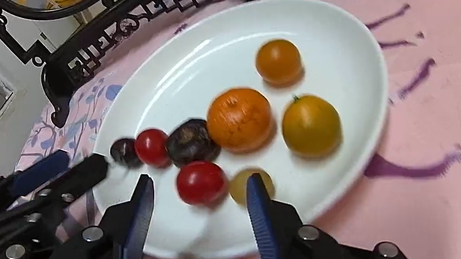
How far does the orange fruit seen at x=239, y=119 lie from the point of view of this shot?
Relative to the camera, the orange fruit seen at x=239, y=119 sits at a depth of 17.6 cm.
Is the orange fruit seen at x=239, y=119 more than 2 cm wide, edge to edge? (Y/N)
Y
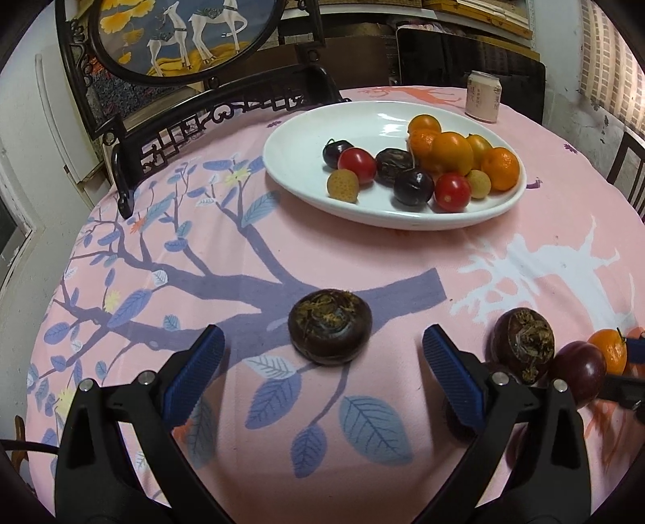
How far does the white plate seen at x=375, y=126 lie from the point of view of this shot?
Relative to the camera, the white plate seen at x=375, y=126 sits at a depth of 28.4 cm.
Is the dark brown fruit seen at x=330, y=323 more than 2 cm wide, edge to edge? (Y/N)
Y
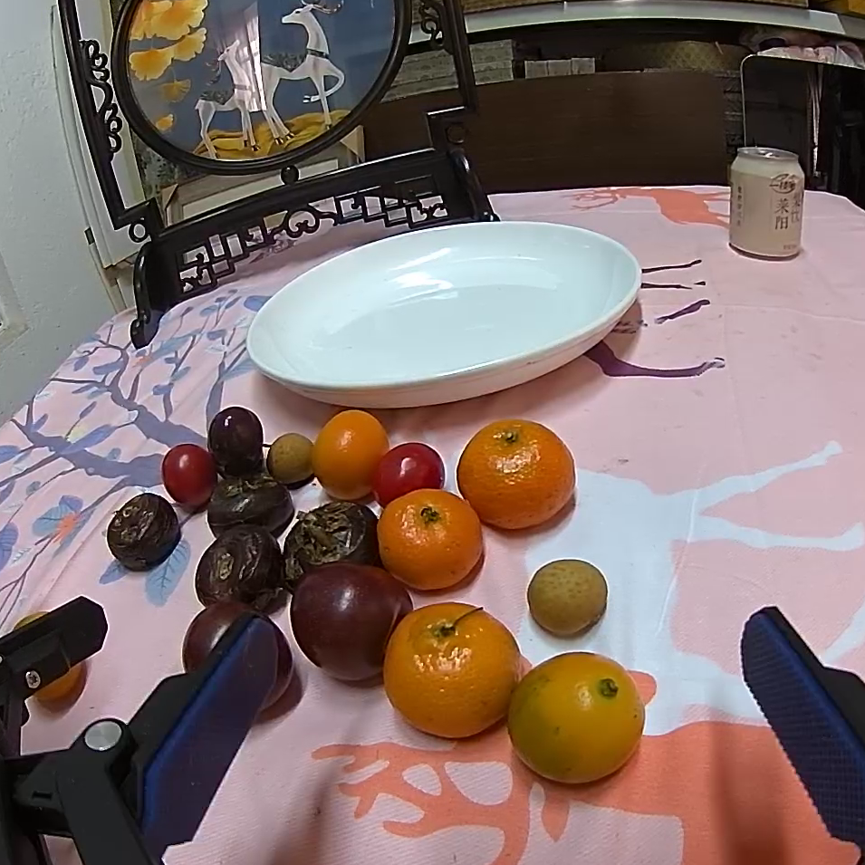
How far does the drink can seen at x=764, y=173 lie from the point of view of this shot?
Relative to the camera, the drink can seen at x=764, y=173 sits at a depth of 37.3 cm.
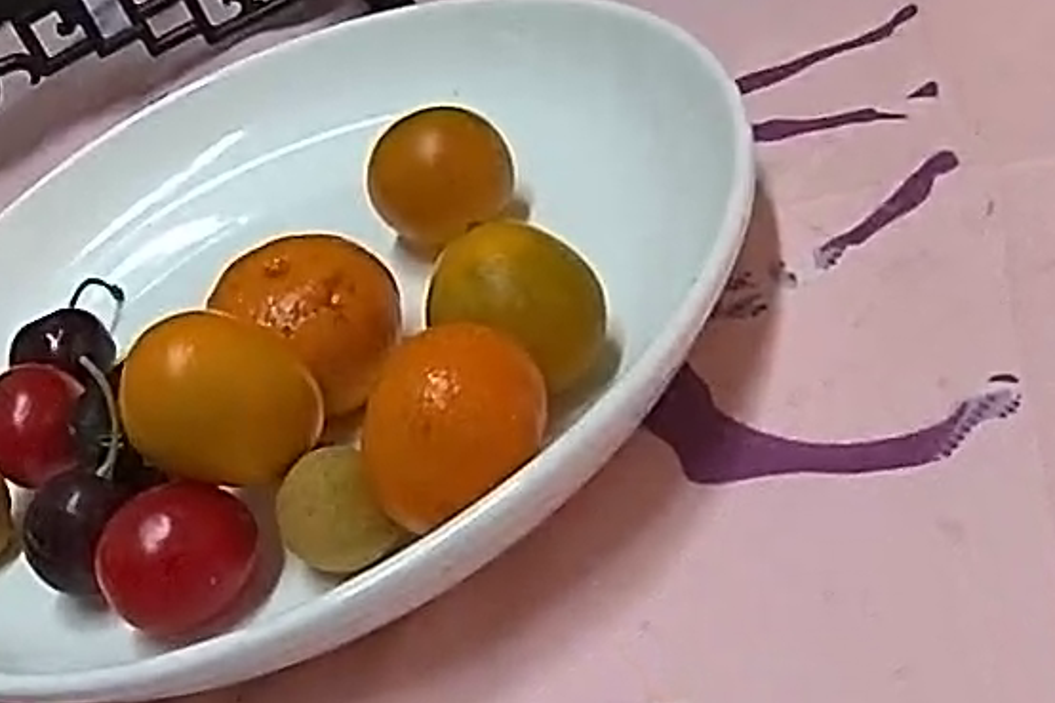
How far does the orange fruit seen at x=459, y=406 lie from the point of view of this shot?
Relative to the camera, the orange fruit seen at x=459, y=406 sits at a depth of 19.8 cm.
